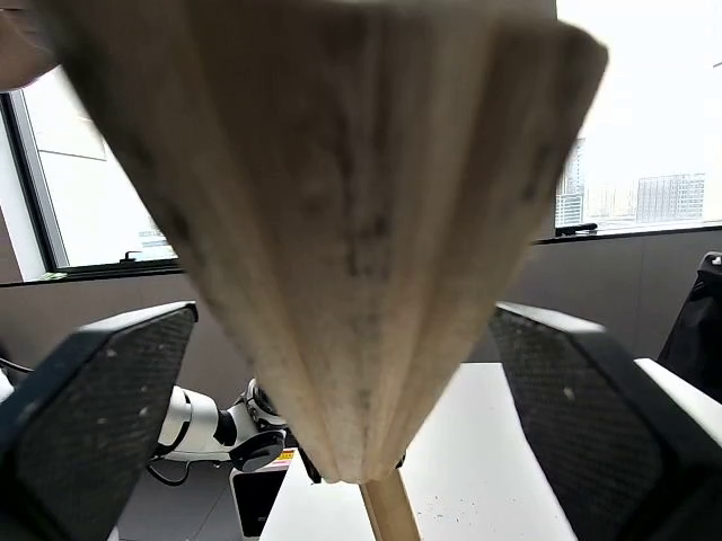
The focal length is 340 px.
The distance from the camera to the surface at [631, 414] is 5.2 centimeters.
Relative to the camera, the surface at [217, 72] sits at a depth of 4.3 centimeters.
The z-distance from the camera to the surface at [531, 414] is 7.7 centimeters.
